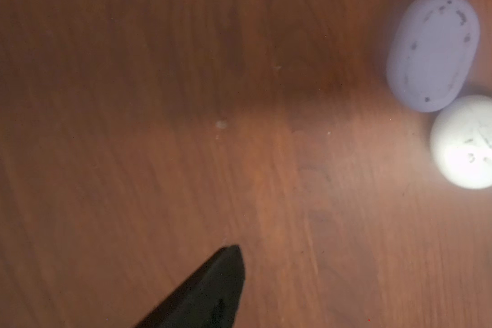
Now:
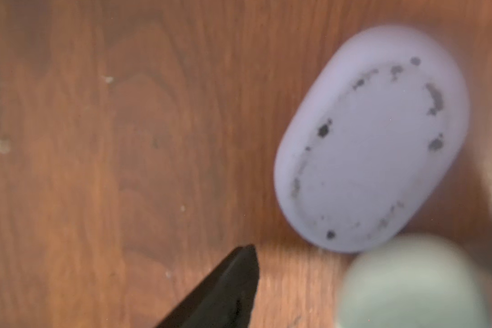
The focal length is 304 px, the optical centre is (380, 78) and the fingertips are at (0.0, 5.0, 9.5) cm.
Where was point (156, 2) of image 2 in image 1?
[298, 17]
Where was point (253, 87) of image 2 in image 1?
[358, 51]
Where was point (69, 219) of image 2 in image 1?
[264, 158]
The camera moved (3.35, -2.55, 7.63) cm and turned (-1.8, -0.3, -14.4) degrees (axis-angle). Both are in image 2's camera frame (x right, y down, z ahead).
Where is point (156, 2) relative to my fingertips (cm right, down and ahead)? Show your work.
Same point in image 1: (298, 17)
Lens distortion: small
Corrected for the turn = (298, 17) rotated by (1.8, 0.3, 14.4) degrees = (318, -11)
Shift in x = 318 − 156 = 162 px
Pixels from centre = 318 − 380 = -62 px
Depth = (focal length × move right − pixels from centre × move ahead) ÷ shift = (304 × 3.35 − (-62) × 7.63) ÷ 162 = (1018.4 − (-473.06)) ÷ 162 = 1491.46 ÷ 162 = 9.2 cm
Right of the camera = (x − centre x) × depth ÷ focal length = (156 − 380) × 9.2 ÷ 304 = -6.8 cm
Down from the camera = (y − centre y) × depth ÷ focal length = (2 − 78) × 9.2 ÷ 304 = -2.3 cm
From the fingertips = (right, down, depth) − fingertips = (-6.8, -2.3, 9.2) − (0.0, 5.0, 9.5) = (-6.8, -7.3, -0.3) cm
Would the fingertips close on that exact spot? no
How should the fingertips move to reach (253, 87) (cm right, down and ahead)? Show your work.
Same point in image 1: (358, 51)
Lens distortion: small
Corrected for the turn = (358, 51) rotated by (1.8, 0.3, 14.4) degrees = (368, 37)
Shift in x = 368 − 253 = 115 px
Pixels from centre = 368 − 380 = -12 px
Depth = (focal length × move right − pixels from centre × move ahead) ÷ shift = (304 × 3.35 − (-12) × 7.63) ÷ 115 = (1018.4 − (-91.56)) ÷ 115 = 1109.96 ÷ 115 = 9.7 cm
Right of the camera = (x − centre x) × depth ÷ focal length = (253 − 380) × 9.7 ÷ 304 = -4.1 cm
Down from the camera = (y − centre y) × depth ÷ focal length = (87 − 78) × 9.7 ÷ 304 = 0.3 cm
From the fingertips = (right, down, depth) − fingertips = (-4.1, 0.3, 9.7) − (0.0, 5.0, 9.5) = (-4.1, -4.7, 0.2) cm
Would the fingertips close on that exact spot? no
